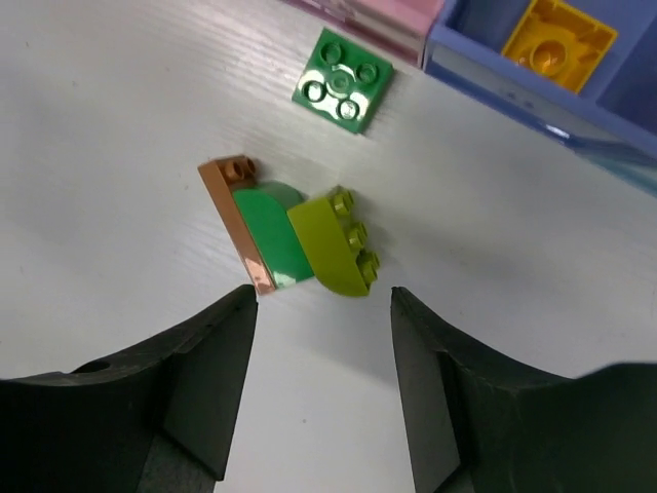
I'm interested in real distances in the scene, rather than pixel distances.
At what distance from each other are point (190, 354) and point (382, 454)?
18.8 centimetres

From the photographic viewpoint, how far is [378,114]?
0.18 meters

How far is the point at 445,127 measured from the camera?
0.18 metres

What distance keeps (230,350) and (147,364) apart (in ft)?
0.13

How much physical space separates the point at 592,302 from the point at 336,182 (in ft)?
0.44

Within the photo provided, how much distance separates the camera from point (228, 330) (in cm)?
11.5

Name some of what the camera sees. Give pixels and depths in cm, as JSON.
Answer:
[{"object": "yellow-green brick", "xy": [334, 248], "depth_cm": 17.1}, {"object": "green square lego", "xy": [341, 81], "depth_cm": 16.3}, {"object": "green brick", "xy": [272, 234], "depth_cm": 17.5}, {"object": "orange-yellow lego", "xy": [559, 42], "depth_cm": 14.2}, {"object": "red-brown plate", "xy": [231, 220], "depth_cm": 17.7}]

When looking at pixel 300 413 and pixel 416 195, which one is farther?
pixel 300 413

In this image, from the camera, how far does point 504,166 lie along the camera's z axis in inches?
7.05

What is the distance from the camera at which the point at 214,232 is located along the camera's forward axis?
21.3 centimetres

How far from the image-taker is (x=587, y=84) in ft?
0.53

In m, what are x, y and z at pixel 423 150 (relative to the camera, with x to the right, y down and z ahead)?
(0.039, -0.042, 0.183)

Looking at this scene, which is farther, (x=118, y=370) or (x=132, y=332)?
(x=132, y=332)

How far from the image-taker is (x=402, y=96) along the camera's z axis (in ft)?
0.58

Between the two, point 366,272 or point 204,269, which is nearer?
point 366,272

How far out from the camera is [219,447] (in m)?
0.11

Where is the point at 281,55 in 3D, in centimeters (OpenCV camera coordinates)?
(-2.5, -8.5, 18.2)

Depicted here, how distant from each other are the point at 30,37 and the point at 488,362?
0.25m
